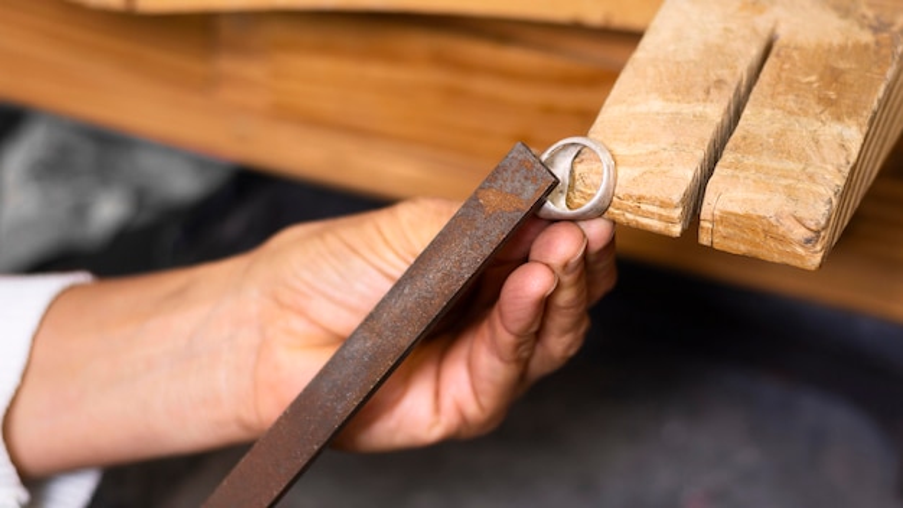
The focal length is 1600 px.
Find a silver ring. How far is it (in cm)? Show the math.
Pixel: (563, 173)
Opposite edges: (571, 220), (582, 137)
Size in pixels = √((582 - 571)² + (220 - 137)²) = 84 px
Physical size ≈ 2.2 cm
Depth = focal length · physical size / size in pixels = 1600 · 2.2 / 84 = 41.9 cm
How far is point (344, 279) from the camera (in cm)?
50.5
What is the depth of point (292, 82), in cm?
61.7
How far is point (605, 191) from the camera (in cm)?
41.5
